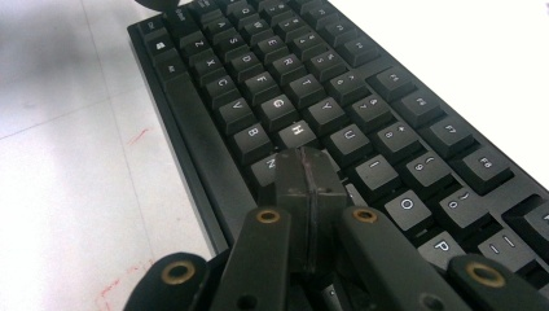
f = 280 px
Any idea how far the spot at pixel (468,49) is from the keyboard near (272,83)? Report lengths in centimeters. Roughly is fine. Roughly 13 centimeters
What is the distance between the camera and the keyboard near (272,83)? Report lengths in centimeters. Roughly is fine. Roughly 15 centimeters
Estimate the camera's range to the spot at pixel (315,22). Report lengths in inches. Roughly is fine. Roughly 7 inches
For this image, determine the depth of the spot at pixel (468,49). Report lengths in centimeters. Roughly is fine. Roughly 18 centimeters
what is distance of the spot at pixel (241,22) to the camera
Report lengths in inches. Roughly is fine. Roughly 7 inches
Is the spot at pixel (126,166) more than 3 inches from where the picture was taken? Yes
